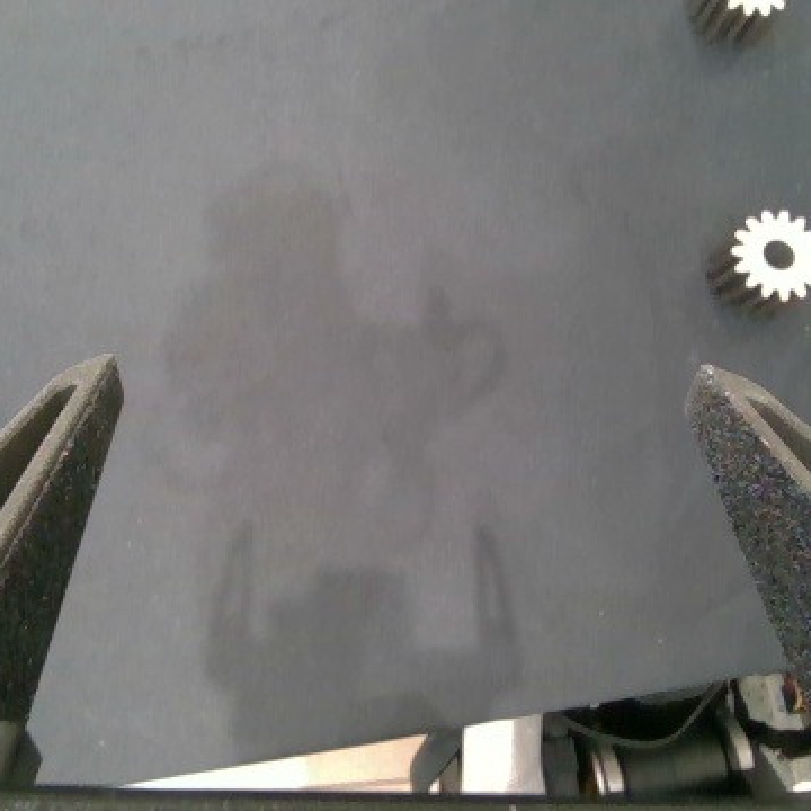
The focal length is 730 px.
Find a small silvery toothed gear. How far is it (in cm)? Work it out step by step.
Location: (762, 278)
Opposite edges: (733, 303), (806, 229)
Apparent span = √((806 - 733)² + (303 - 229)²) = 104 px
Real span ≈ 4.4 cm
Depth = focal length × real span / apparent span = 730 × 4.4 / 104 = 30.9 cm
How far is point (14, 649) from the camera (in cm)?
8.5
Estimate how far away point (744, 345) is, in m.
0.343
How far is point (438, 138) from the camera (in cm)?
36.1
